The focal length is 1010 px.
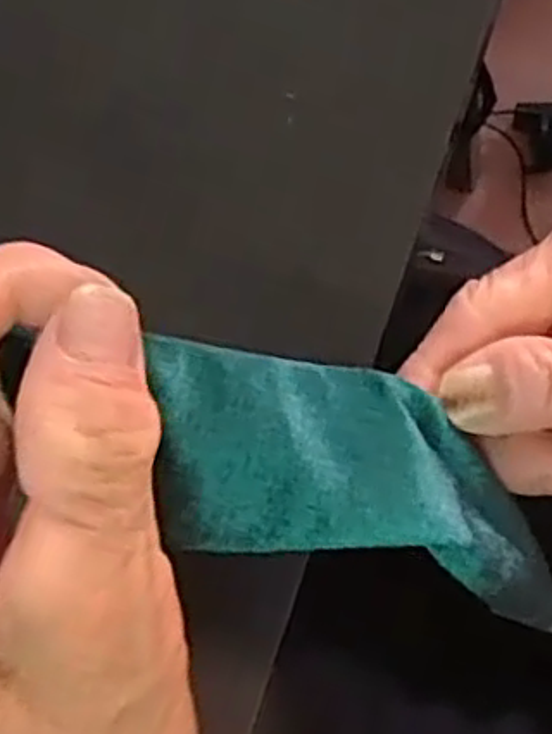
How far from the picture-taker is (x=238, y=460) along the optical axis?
0.191m

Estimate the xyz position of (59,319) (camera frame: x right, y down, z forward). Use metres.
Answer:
(-0.034, -0.008, 0.171)

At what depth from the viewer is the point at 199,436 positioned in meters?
0.189

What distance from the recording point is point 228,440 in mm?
192

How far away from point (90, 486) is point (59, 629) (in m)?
0.021

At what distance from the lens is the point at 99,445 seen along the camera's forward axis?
0.532 feet

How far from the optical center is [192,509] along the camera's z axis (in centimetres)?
18.5

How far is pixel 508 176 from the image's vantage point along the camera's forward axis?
100.1cm

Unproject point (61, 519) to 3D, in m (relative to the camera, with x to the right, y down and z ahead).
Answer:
(-0.031, 0.022, 0.160)

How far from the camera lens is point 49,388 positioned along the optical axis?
16.5cm

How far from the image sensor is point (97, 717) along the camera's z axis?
15.3cm

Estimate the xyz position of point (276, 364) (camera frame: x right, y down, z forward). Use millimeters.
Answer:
(1, -1, 213)

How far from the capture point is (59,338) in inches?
6.69

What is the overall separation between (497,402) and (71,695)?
0.115m

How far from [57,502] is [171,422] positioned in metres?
0.032

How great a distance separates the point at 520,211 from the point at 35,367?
0.901m
